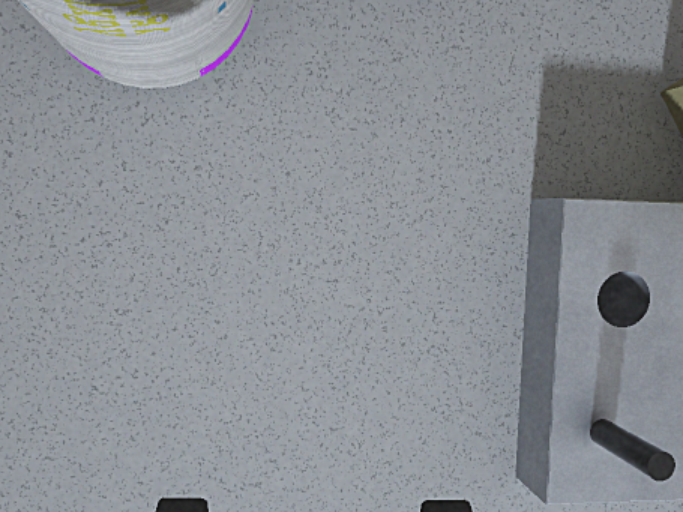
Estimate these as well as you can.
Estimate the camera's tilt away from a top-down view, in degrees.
11°.
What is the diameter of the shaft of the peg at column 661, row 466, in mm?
10 millimeters.
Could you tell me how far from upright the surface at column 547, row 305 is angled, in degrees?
0°.
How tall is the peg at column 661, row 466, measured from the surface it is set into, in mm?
34 millimeters.
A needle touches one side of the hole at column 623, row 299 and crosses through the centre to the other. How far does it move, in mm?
20 millimeters.
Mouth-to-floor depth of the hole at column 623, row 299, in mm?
25 millimeters.
